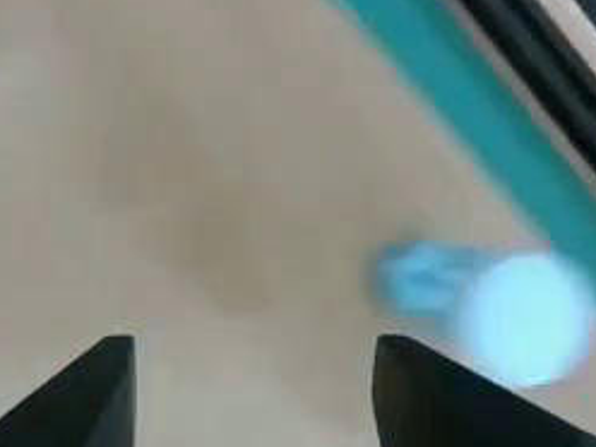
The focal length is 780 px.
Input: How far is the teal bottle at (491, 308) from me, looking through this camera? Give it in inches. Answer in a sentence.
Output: The teal bottle at (491, 308) has a depth from the camera of 6.3 in.
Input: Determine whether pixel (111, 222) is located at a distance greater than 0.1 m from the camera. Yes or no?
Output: Yes
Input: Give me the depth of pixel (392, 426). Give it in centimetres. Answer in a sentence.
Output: In camera coordinates, pixel (392, 426) has a depth of 10.2 cm.
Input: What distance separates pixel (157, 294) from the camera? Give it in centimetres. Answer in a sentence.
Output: In this image, the depth of pixel (157, 294) is roughly 20.6 cm.
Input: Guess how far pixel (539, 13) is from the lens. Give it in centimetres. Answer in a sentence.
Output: Along the camera's viewing axis, pixel (539, 13) is 36.8 cm out.
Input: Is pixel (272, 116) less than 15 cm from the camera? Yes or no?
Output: No
